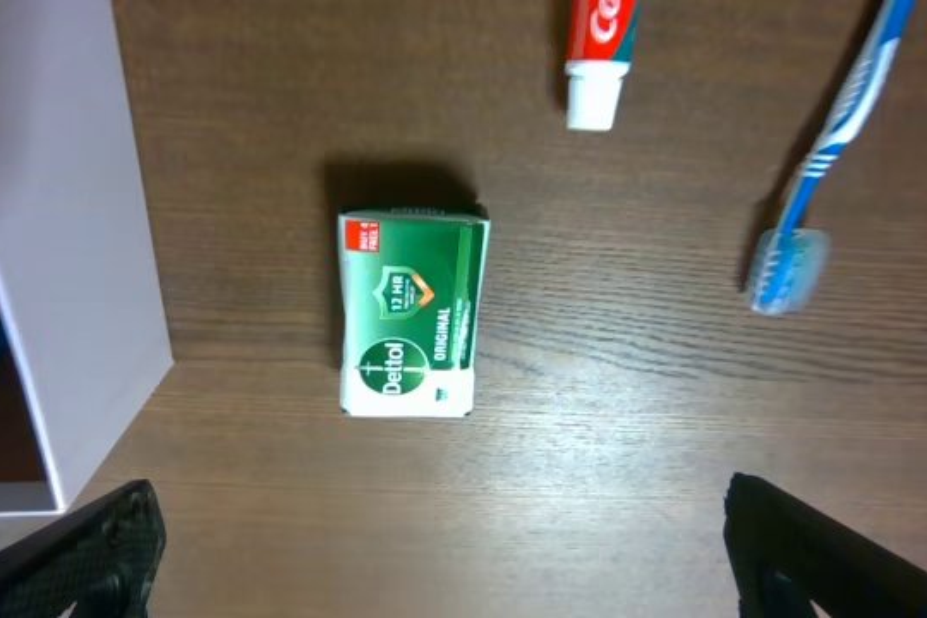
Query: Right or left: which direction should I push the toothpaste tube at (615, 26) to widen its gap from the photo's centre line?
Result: right
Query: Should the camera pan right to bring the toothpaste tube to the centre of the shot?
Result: yes
